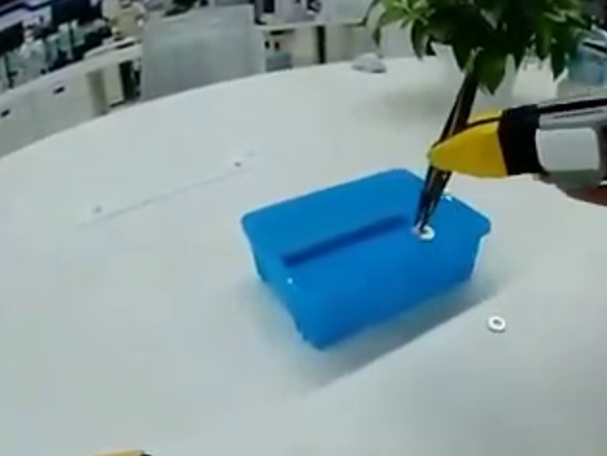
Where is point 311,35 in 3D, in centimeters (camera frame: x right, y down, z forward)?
(1.6, -171.6, 335.1)

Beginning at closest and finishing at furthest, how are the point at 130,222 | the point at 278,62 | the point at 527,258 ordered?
the point at 527,258, the point at 130,222, the point at 278,62

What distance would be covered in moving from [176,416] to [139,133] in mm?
623

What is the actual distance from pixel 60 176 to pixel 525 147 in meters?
0.698

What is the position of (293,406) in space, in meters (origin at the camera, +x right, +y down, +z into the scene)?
(-0.009, 0.113, 0.241)

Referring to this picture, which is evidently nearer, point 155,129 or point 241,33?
point 155,129

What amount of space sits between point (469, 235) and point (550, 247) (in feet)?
0.412

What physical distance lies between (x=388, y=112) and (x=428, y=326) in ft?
1.655

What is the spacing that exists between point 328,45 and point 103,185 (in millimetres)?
2915

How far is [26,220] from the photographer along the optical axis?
50.7 cm

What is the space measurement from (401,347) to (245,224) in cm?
15.4

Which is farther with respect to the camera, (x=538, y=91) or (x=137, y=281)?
(x=538, y=91)

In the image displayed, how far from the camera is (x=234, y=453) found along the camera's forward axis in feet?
0.709

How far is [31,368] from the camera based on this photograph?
0.280 meters

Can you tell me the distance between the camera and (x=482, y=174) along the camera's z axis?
198mm

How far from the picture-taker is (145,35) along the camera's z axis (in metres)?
1.288

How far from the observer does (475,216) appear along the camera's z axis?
0.307 meters

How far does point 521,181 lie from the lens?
0.461 metres

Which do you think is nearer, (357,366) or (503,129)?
(503,129)

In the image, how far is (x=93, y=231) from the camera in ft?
1.473

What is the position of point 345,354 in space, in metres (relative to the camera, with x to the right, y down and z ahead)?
(0.028, 0.088, 0.272)

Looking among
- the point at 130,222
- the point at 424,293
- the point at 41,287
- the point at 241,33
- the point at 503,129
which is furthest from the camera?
the point at 241,33

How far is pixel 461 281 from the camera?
0.319 meters
